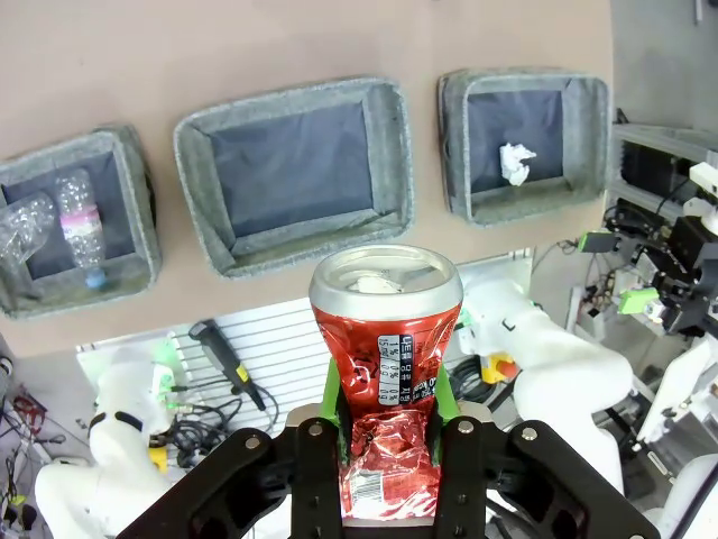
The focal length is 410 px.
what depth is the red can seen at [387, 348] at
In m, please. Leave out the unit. 0.119
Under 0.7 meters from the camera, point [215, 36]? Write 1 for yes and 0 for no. 1
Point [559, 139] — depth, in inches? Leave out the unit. 25.0
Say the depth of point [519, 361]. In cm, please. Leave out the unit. 73.5
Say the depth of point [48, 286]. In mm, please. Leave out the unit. 512
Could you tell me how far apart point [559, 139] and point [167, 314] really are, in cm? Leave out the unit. 72.3
